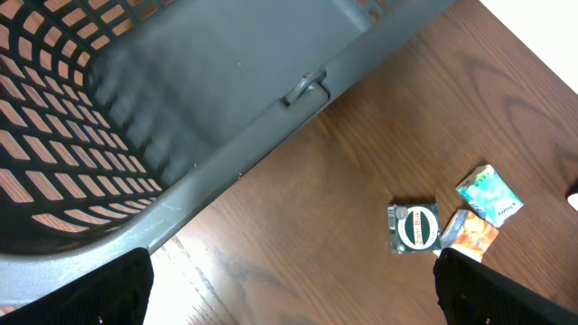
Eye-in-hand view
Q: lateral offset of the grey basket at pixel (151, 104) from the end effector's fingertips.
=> Looks like 173 millimetres to the left.
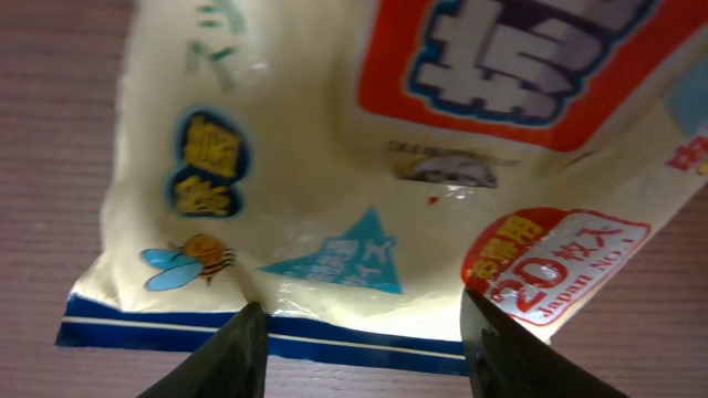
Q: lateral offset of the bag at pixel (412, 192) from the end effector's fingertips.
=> Looks like 14 millimetres to the right.
